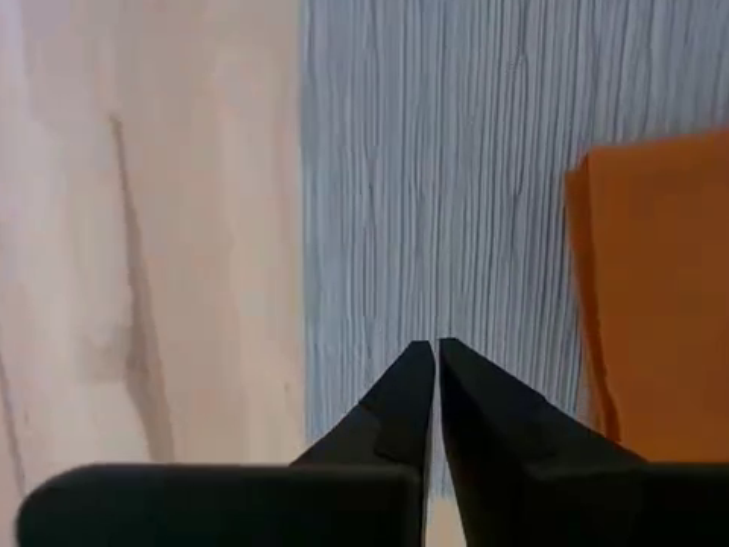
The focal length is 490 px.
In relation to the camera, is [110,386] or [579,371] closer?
[579,371]

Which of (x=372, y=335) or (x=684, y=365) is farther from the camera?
(x=372, y=335)

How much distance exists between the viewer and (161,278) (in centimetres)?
20.0

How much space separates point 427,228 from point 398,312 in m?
0.031

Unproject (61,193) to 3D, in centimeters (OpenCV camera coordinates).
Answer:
(-12.5, -3.3, 20.9)

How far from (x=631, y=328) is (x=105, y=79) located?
8.03 inches

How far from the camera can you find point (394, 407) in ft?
0.233

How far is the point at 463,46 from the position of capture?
0.481 feet

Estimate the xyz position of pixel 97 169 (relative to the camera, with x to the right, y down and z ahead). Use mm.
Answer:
(-106, -41, 201)

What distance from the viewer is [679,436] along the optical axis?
5.40 inches

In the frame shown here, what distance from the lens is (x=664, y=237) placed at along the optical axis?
5.08 inches

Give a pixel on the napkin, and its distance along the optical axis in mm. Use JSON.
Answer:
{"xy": [720, 274], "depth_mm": 126}

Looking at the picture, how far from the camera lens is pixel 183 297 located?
0.198 metres

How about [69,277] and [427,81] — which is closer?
[427,81]

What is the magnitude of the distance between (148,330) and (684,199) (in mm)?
197

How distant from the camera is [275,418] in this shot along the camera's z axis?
194 mm

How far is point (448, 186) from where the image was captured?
15.6 centimetres
